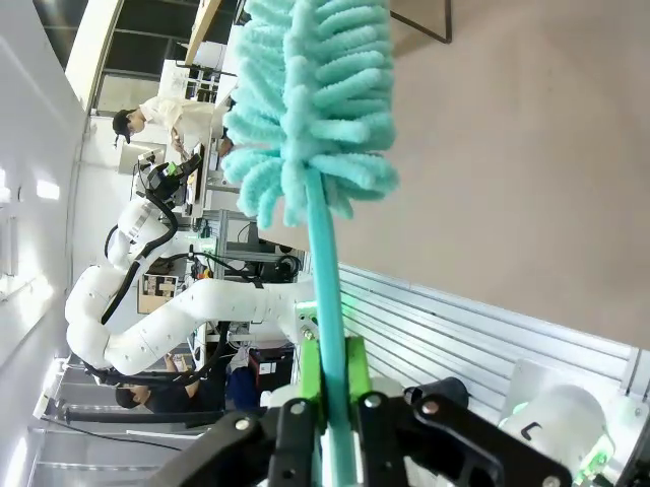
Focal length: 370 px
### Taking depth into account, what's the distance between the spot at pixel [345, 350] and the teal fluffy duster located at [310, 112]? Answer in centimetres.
The distance is about 9.4 centimetres.

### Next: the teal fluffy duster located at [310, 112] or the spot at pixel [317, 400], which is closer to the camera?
Looks like the spot at pixel [317, 400].

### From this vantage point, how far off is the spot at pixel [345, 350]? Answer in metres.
Estimated at 0.138 metres.

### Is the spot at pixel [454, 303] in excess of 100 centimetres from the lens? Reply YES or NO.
NO.

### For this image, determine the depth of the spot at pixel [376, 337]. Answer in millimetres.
Maybe 852 millimetres.

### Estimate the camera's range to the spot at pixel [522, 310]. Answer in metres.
It's 0.370 metres away.

